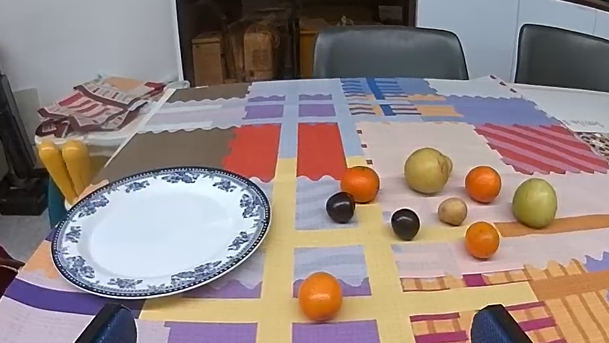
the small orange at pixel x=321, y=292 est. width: 3.1 cm.
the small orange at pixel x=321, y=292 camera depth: 27.7 cm.
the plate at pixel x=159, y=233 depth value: 37.6 cm.
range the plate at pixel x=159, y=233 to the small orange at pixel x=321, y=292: 18.3 cm.
